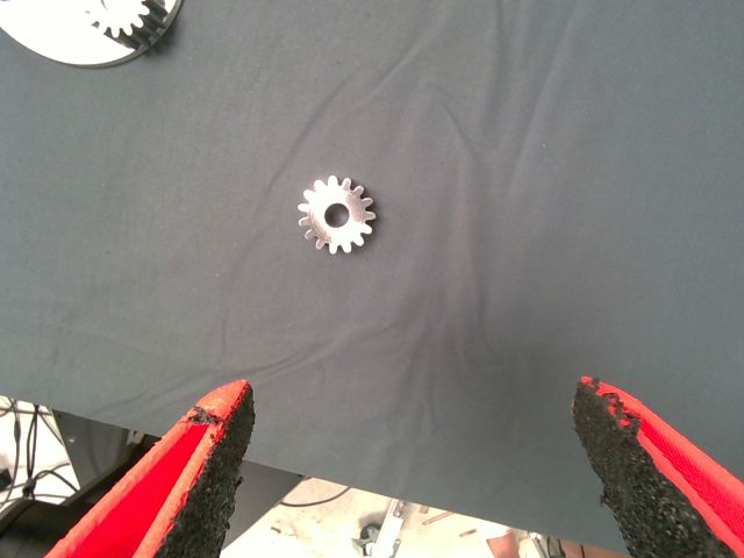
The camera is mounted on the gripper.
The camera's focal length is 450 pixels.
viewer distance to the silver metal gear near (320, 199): 29.5 cm
